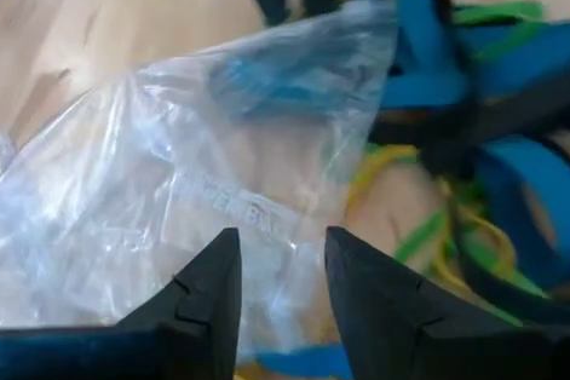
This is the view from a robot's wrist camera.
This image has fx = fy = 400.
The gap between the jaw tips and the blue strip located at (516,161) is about 3.5 inches.
